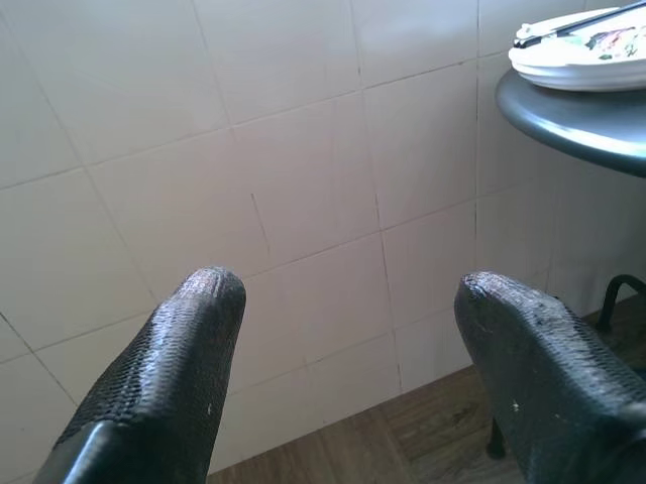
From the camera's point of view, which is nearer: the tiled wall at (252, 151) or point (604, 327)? the tiled wall at (252, 151)
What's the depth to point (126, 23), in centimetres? approximately 47.2 cm
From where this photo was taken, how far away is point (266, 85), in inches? approximately 21.8 in
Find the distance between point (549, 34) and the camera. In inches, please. approximately 15.6 in
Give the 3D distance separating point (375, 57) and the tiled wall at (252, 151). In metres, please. approximately 0.219 m
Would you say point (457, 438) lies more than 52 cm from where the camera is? yes
